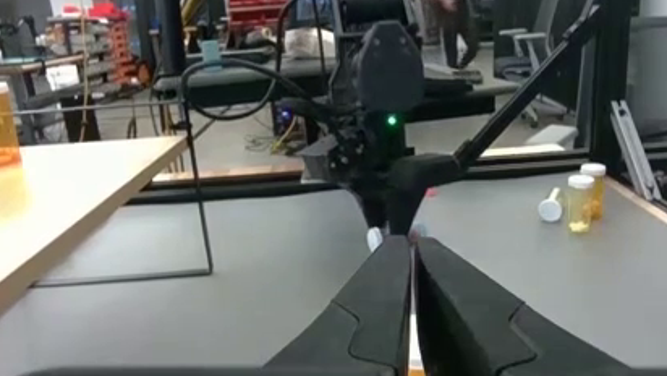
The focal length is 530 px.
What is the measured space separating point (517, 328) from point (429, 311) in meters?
0.022

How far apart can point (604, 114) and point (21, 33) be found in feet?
14.264

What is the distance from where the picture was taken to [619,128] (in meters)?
0.694

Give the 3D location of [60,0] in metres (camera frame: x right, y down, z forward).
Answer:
(-2.121, -1.462, 4.137)

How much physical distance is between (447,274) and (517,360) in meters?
0.027

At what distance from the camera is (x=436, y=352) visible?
8.3 centimetres

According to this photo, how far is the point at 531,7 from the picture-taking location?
397.5 cm

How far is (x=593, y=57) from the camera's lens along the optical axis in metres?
0.700

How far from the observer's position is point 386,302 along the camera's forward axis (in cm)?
7.5

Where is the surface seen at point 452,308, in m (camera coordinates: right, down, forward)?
(0.017, 0.017, 0.074)

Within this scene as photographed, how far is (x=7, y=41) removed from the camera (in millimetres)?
3958

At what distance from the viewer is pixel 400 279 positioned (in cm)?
8.3

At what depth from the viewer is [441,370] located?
0.081 m

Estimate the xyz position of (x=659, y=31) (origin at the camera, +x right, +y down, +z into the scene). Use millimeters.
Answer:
(1043, -499, 1587)

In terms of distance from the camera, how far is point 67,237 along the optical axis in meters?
0.400
